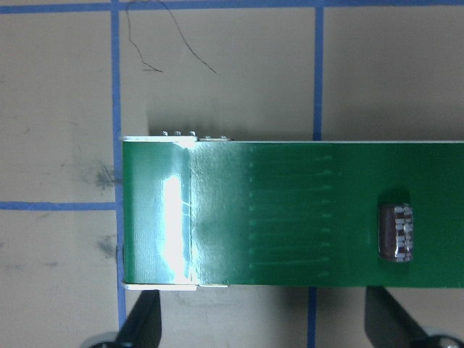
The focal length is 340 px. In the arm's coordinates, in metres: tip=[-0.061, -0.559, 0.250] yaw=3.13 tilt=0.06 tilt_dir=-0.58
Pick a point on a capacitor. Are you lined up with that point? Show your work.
Capacitor: pixel (395, 217)
Where the gripper would land: (255, 217)
Gap right in the picture: about 0.138 m
Gap up in the picture: about 0.002 m
Picture right, in the arm's axes = (cos(yaw), sin(yaw)) = (cos(3.13), sin(3.13)) = (-1.000, 0.012)
Picture up, in the arm's axes = (-sin(yaw), cos(yaw)) = (-0.012, -1.000)
Move = gap right * picture right + gap up * picture up = 0.138 * (-1.000, 0.012) + 0.002 * (-0.012, -1.000) = (-0.138, 0.000) m
Goal = tip + move = (-0.061, -0.559) + (-0.138, 0.000) = (-0.199, -0.559) m
Length of the move = sqrt((-0.138)^2 + 0.000^2) = 0.138 m
Lined up (within 0.02 m)? 0.138 >= 0.02, so no
